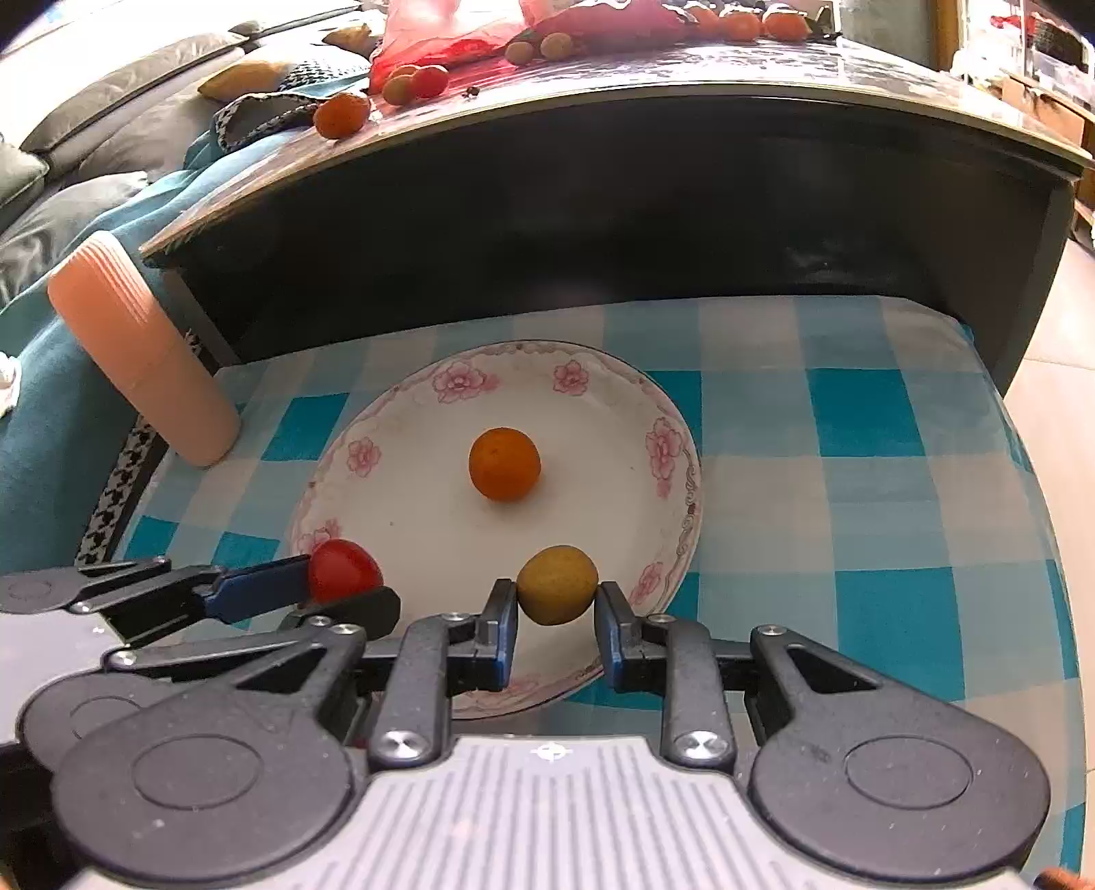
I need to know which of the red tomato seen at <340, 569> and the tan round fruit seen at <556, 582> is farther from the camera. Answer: red tomato
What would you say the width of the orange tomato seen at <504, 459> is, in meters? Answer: 0.031
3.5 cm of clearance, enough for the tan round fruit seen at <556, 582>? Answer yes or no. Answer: yes
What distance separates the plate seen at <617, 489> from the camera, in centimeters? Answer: 21.6
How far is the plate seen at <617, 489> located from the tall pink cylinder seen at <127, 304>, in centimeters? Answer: 30.4
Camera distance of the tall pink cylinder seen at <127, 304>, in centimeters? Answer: 21.5
